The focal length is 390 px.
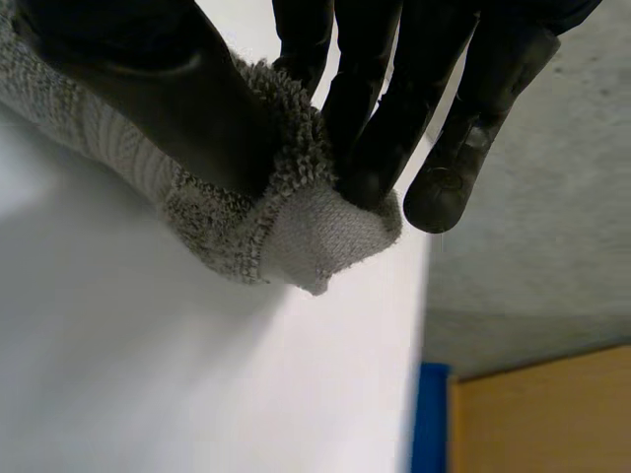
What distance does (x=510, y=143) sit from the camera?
0.64 meters

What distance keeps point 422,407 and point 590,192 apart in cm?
59.6

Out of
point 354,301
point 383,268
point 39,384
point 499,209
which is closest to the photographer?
point 39,384

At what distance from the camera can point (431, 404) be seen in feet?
3.05

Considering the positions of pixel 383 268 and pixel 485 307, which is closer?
pixel 383 268

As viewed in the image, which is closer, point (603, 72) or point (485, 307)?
point (603, 72)

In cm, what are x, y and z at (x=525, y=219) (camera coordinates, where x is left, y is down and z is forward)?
(-39.0, -2.6, 70.8)

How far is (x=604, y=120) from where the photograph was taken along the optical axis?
0.58m

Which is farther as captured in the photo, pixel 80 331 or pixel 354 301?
pixel 354 301

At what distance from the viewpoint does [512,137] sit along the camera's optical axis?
63.8cm

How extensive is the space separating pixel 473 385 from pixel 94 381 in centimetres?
98.8

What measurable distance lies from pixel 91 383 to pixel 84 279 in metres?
0.04

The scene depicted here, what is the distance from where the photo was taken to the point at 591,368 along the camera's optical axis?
2.564 feet

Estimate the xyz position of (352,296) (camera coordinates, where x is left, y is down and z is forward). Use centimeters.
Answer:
(-2.8, 4.4, 27.3)

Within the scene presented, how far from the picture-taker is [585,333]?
2.638 ft

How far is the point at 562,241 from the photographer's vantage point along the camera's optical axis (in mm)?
710

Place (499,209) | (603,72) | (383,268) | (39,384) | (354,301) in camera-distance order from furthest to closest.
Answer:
1. (499,209)
2. (603,72)
3. (383,268)
4. (354,301)
5. (39,384)

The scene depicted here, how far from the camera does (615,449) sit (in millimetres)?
668

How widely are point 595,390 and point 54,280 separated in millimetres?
934

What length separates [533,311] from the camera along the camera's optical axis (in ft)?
2.67

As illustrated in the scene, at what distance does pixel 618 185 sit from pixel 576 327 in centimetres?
32.9

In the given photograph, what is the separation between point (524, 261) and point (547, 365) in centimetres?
27.5

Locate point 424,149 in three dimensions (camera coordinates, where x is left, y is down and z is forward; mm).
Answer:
(-180, -135, 622)
